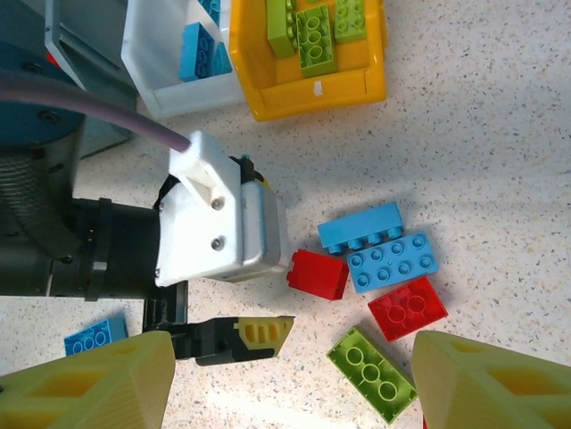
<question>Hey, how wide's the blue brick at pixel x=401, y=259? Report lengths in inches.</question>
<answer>1.2</answer>
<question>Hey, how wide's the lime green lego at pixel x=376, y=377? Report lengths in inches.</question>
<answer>1.3</answer>
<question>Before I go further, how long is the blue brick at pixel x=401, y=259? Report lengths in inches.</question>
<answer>2.5</answer>
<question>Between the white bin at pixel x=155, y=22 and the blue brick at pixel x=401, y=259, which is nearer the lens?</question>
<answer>blue brick</answer>
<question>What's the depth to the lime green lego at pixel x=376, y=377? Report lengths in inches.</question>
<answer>10.1</answer>
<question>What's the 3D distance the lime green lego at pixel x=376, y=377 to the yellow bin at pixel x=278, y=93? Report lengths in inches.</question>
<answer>9.5</answer>
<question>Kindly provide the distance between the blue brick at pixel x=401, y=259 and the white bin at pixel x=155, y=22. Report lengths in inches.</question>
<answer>13.7</answer>
